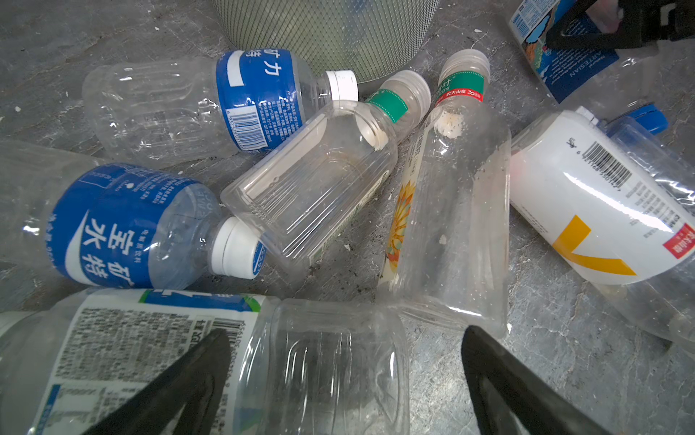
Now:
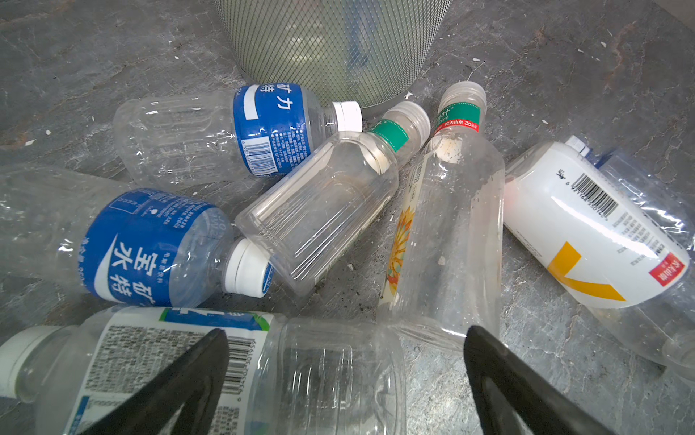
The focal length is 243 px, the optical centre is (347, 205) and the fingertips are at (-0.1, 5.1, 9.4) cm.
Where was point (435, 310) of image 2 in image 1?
[438, 288]
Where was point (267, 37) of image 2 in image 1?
out of view
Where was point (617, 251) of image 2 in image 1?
[629, 224]
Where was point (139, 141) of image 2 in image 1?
[112, 111]
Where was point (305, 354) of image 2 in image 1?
[300, 337]
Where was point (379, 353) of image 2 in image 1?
[380, 334]
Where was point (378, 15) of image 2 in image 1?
out of view
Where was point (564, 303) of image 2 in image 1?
[569, 281]
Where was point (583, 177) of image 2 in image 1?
[595, 145]
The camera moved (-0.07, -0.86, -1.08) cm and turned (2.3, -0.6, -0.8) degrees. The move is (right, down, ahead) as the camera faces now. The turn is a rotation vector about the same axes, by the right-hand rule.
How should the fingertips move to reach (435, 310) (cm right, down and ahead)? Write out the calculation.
Match in image 1: (438, 288)
Lens distortion: small, but non-square pixels can throw off triangulation
Depth by eye ≈ 12.3 cm
Right of the camera ≈ 4.4 cm
Down from the camera ≈ 4.9 cm
From the fingertips = (right, down, depth) − fingertips = (4.4, 4.9, 12.3) − (-0.1, 5.1, 9.4) = (4.5, -0.2, 2.9) cm
Between the fingers? no
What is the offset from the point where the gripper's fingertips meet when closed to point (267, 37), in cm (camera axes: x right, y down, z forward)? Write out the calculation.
Match in image 1: out of view, so can't triangulate
Depth by eye ≈ 18.3 cm
Right of the camera ≈ -6.0 cm
Down from the camera ≈ -11.8 cm
From the fingertips = (right, down, depth) − fingertips = (-6.0, -11.8, 18.3) − (-0.1, 5.1, 9.4) = (-5.9, -16.9, 8.9) cm
Between the fingers? no
